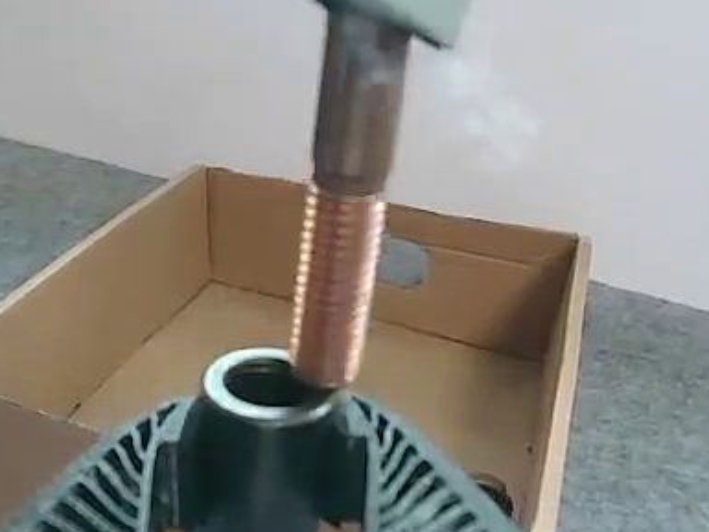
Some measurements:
Guess how far the spot at 634,462 is from the lens.
(A) 159 millimeters
(B) 326 millimeters
B
Figure out whether the upright sleeve at 258,529 or the spot at 483,378 is nearer the camera.
(A) the upright sleeve at 258,529
(B) the spot at 483,378
A
The spot at 610,89: more than 800 millimeters from the lens or not?
(A) Yes
(B) No
B
